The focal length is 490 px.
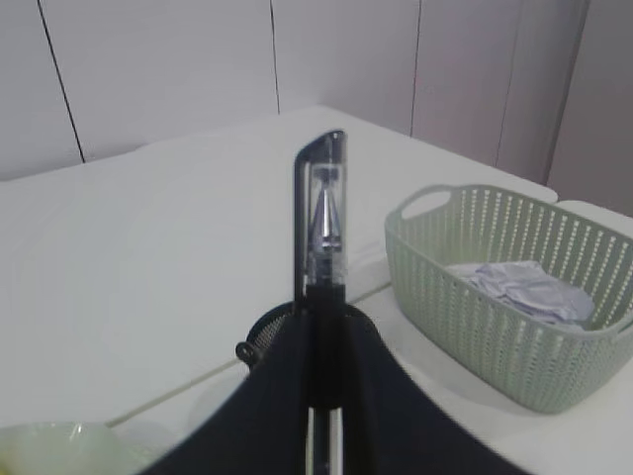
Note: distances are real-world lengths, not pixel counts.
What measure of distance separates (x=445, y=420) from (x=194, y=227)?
1.901ft

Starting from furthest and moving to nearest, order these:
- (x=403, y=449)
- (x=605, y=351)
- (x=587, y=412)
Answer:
(x=587, y=412), (x=605, y=351), (x=403, y=449)

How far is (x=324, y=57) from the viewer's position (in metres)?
1.05

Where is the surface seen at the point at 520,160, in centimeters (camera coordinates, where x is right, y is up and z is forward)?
(68.1, 20.4, 164.2)

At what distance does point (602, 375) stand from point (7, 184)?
0.81 meters

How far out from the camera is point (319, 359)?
0.11 metres

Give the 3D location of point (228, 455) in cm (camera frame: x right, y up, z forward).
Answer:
(-1.2, -3.1, 6.5)

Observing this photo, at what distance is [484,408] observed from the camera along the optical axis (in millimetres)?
368

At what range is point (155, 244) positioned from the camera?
59.0cm

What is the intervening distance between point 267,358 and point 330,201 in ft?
0.13

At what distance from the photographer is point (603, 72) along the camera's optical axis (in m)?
1.52

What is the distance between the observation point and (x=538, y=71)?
4.933ft

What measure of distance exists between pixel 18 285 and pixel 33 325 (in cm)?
8.0

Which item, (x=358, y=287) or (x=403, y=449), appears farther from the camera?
(x=358, y=287)

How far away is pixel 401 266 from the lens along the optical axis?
0.43 meters

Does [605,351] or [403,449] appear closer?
[403,449]

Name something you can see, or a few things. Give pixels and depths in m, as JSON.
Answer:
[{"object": "pen", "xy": [323, 233], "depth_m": 0.115}]

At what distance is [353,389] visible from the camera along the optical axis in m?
0.09
